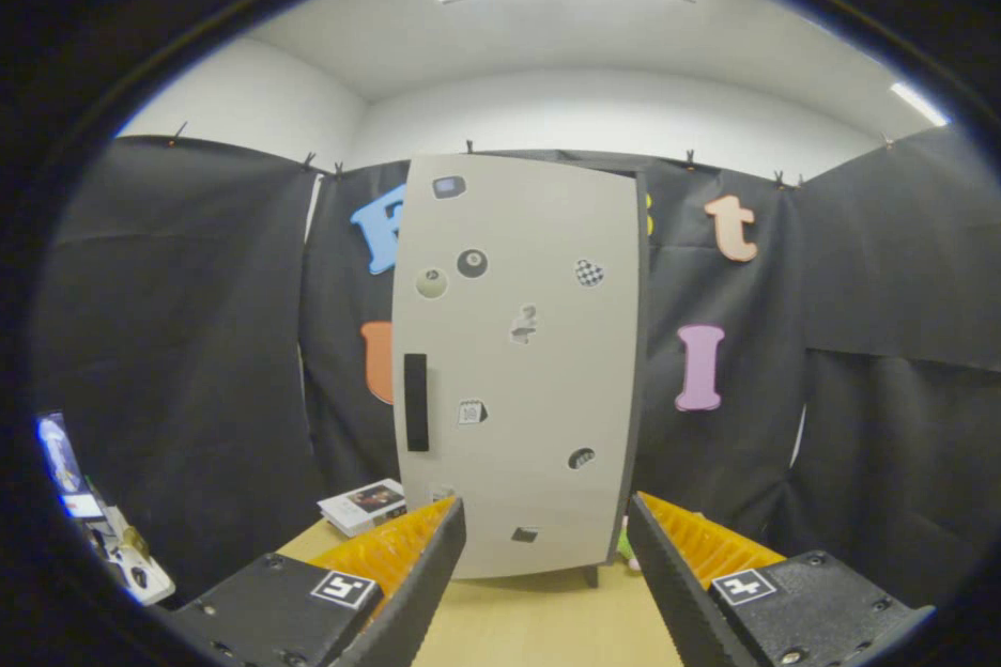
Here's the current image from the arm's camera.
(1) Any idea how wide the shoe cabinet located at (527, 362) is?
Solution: It's about 37.3 centimeters across.
